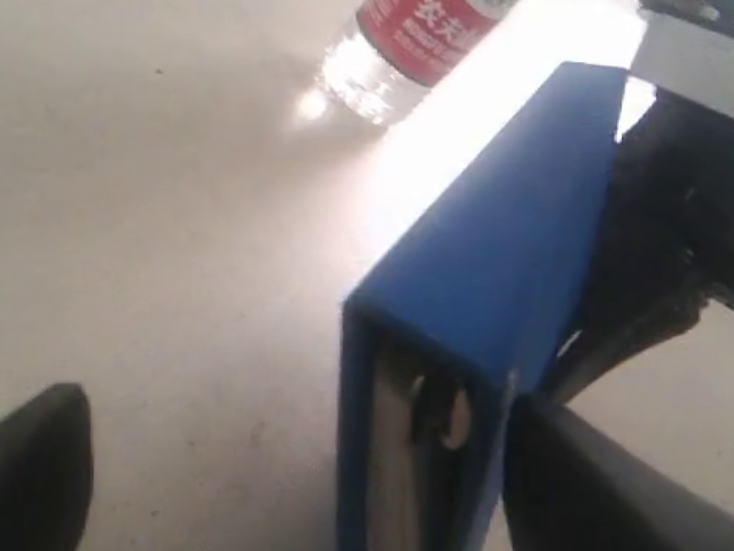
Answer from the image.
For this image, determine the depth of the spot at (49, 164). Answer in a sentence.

The distance from the camera to the spot at (49, 164) is 25.1 cm.

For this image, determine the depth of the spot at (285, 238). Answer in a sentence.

The distance from the camera to the spot at (285, 238) is 31.7 cm.

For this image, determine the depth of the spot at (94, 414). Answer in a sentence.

The distance from the camera to the spot at (94, 414) is 20.6 cm.

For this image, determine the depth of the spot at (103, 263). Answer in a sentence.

The distance from the camera to the spot at (103, 263) is 24.1 cm.

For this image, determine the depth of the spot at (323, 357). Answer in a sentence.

The distance from the camera to the spot at (323, 357) is 28.5 cm.

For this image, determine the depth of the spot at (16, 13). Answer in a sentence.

The distance from the camera to the spot at (16, 13) is 29.0 cm.

